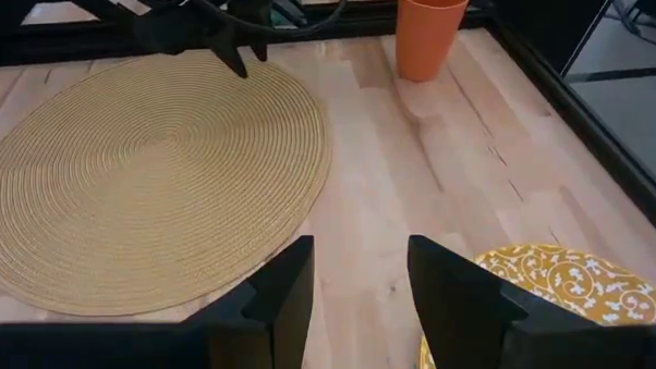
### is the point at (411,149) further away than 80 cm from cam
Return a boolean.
False

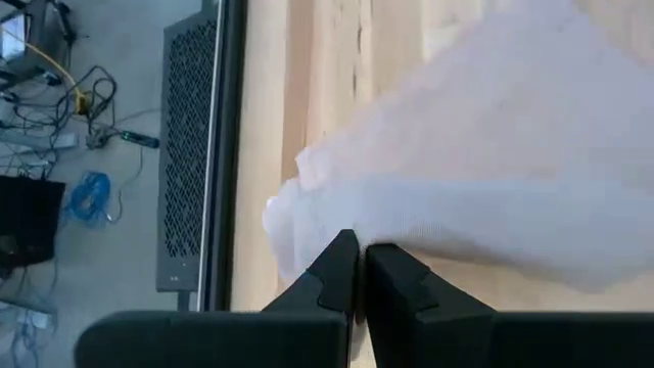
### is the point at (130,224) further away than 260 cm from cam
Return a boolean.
False

